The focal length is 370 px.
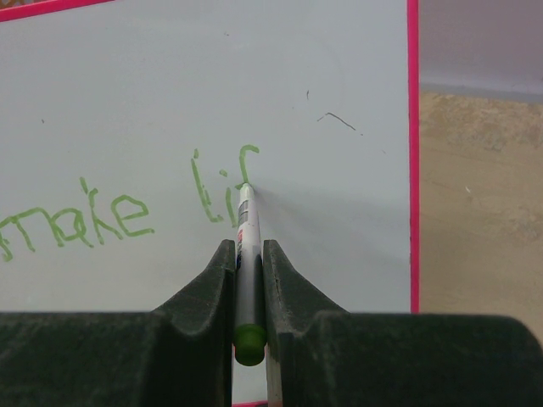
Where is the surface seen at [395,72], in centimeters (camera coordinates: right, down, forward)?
(6.5, -6.9, 19.7)

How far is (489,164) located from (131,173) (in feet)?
1.246

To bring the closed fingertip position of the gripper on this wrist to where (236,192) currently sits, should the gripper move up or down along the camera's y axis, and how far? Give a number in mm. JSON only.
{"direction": "up", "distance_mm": 25}

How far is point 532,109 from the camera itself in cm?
45.0

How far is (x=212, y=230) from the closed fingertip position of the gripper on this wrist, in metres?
0.084

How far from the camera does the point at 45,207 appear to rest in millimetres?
221

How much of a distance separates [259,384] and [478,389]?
0.910ft

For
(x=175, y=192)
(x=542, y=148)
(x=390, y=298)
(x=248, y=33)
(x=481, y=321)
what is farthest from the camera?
(x=542, y=148)

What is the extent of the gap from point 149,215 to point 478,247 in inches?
12.27

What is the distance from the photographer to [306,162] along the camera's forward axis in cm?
21.3

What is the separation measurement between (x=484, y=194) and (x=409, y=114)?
0.245 meters

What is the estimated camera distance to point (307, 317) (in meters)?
0.075

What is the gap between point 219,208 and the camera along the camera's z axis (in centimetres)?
22.4

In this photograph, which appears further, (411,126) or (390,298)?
(390,298)

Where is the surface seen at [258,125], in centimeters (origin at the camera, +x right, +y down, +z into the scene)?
(-0.8, -4.3, 20.7)

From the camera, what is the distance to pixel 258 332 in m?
0.093

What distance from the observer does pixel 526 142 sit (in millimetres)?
426

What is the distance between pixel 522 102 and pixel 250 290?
1.606ft

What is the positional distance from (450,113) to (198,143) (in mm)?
366

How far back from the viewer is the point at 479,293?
0.341 metres

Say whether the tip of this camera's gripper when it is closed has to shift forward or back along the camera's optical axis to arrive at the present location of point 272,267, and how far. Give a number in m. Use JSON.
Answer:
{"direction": "back", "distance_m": 0.039}

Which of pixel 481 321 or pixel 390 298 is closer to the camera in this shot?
pixel 481 321

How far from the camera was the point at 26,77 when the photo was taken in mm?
197

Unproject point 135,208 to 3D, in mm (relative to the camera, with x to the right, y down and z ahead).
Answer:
(-84, 3, 223)

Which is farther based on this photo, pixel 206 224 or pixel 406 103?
pixel 206 224

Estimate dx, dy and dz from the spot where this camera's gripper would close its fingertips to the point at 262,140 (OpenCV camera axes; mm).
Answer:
(3, -53, 60)

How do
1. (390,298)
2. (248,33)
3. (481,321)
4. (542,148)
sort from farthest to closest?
(542,148) > (390,298) > (248,33) > (481,321)
